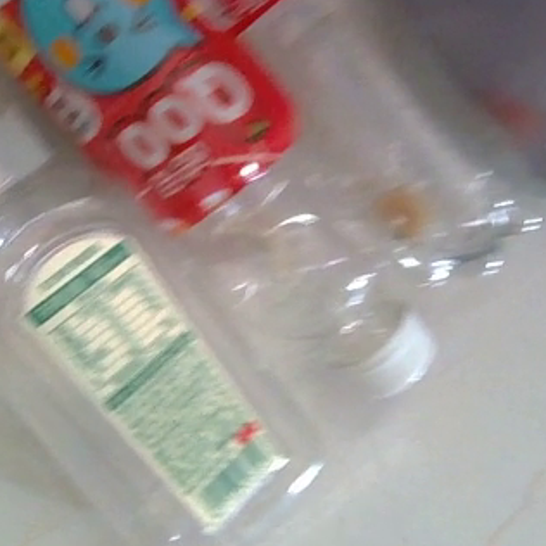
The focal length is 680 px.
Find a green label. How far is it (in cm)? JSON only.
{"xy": [106, 318], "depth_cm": 16.4}
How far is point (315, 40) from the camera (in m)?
0.255
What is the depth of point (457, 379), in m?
0.274
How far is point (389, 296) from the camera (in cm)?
23.1
